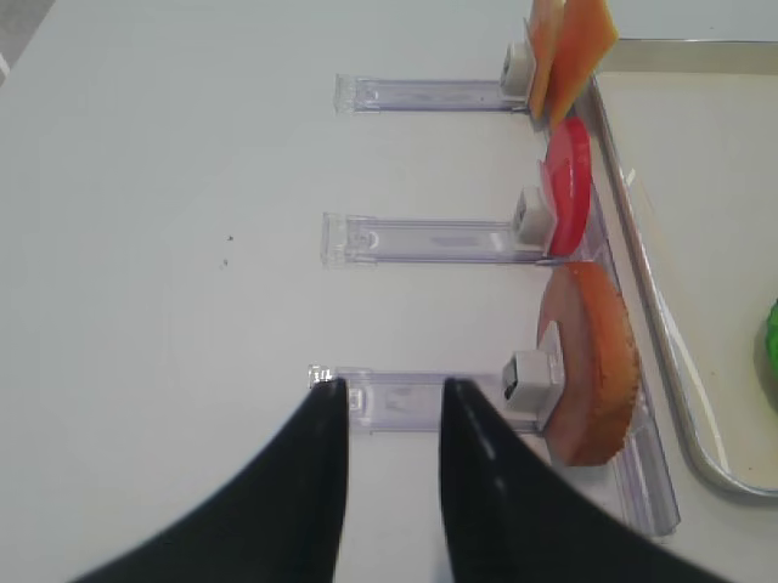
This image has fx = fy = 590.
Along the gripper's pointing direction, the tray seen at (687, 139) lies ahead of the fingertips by 30.9 cm.
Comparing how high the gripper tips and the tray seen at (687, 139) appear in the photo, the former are lower.
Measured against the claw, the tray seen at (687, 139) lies right.
